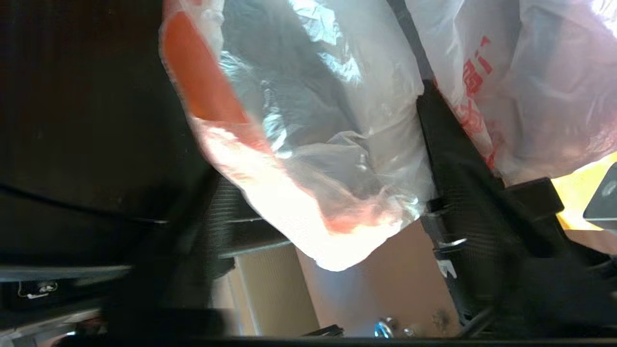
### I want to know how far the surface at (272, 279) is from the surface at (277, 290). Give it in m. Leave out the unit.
0.05

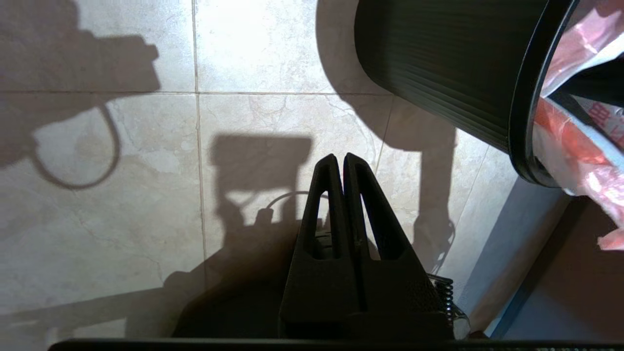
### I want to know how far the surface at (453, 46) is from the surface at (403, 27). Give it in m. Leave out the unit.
0.08

